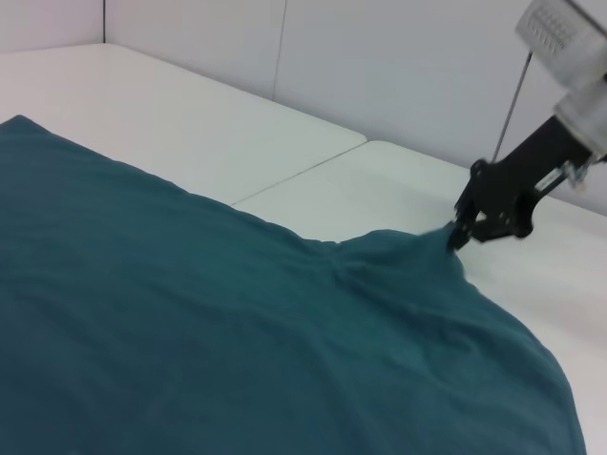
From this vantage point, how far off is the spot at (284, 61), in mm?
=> It's roughly 943 millimetres from the lens.
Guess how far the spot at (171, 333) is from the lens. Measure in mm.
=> About 426 millimetres.
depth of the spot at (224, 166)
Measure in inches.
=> Its depth is about 27.8 inches.
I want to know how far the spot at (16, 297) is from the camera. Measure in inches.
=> Around 17.0 inches.
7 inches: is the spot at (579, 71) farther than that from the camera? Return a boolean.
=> true
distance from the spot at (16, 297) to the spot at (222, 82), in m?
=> 0.667 metres
